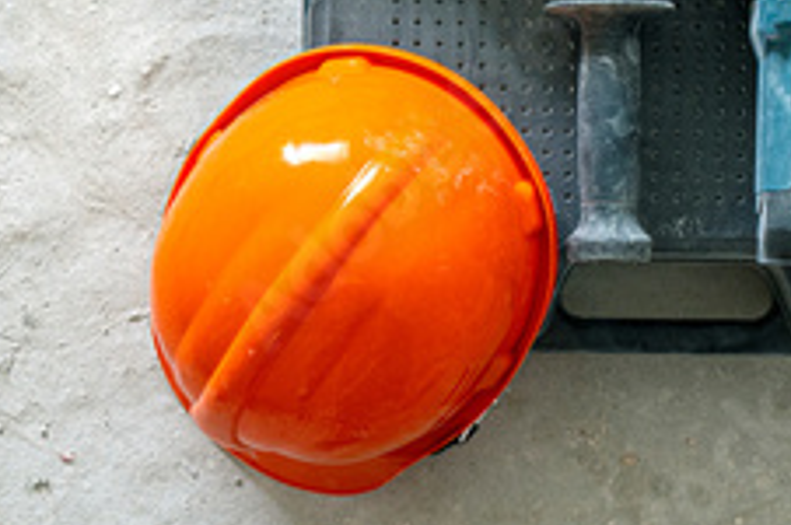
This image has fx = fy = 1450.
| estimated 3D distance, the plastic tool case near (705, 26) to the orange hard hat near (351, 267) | 261 mm. |
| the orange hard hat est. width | 207 mm. |
